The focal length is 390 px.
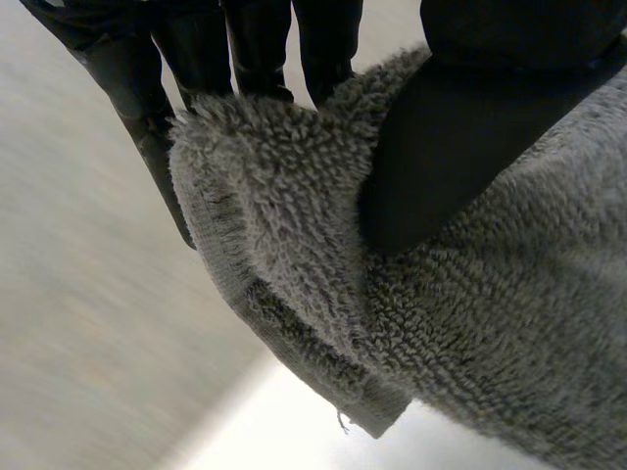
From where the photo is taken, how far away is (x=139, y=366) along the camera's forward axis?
485 mm

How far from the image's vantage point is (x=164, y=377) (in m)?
0.494

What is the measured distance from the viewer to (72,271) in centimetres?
46.4

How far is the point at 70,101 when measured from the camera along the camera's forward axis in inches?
18.43

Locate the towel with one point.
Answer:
[470, 322]

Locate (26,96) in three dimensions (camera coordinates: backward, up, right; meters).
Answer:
(-0.454, 0.169, -0.342)

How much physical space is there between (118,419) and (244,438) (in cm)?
16.2

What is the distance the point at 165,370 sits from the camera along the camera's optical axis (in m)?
0.495

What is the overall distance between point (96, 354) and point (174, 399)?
11.2 centimetres

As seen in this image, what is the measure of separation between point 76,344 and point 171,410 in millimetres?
145

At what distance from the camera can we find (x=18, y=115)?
45.0 centimetres

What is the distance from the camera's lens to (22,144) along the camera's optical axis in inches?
17.74

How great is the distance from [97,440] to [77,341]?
0.408 feet

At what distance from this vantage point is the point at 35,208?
453 mm

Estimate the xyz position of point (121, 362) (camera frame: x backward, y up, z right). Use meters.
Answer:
(-0.478, -0.156, -0.241)
